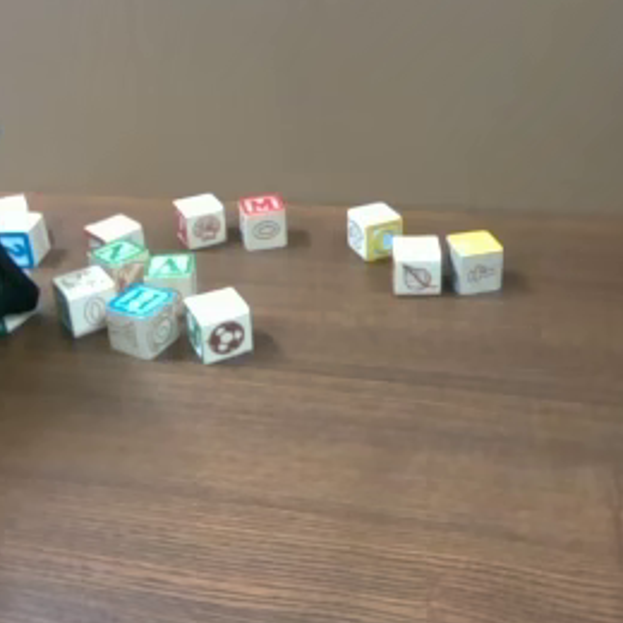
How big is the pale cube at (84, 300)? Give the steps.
Real span ≈ 3.7 cm
Edges: (57, 310), (117, 290)
Span in the image = √((117 - 57)² + (310 - 290)²) = 63 px
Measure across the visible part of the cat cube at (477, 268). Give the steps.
Real span ≈ 3.9 cm
Edges: (472, 231), (481, 290)
Span in the image = √((481 - 472)² + (290 - 231)²) = 60 px
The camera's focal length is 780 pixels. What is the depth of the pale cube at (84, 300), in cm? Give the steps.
Depth = focal length × real span / span in the image = 780 × 3.7 / 63 = 45.8 cm
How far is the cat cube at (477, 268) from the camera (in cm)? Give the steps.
Depth = focal length × real span / span in the image = 780 × 3.9 / 60 = 50.7 cm
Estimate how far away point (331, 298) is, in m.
0.510
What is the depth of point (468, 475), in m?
0.361
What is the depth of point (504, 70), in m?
0.585
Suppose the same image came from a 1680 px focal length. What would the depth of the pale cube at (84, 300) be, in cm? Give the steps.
Depth = focal length × real span / span in the image = 1680 × 3.7 / 63 = 98.7 cm
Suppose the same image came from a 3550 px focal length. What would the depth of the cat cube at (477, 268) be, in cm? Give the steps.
Depth = focal length × real span / span in the image = 3550 × 3.9 / 60 = 230.8 cm
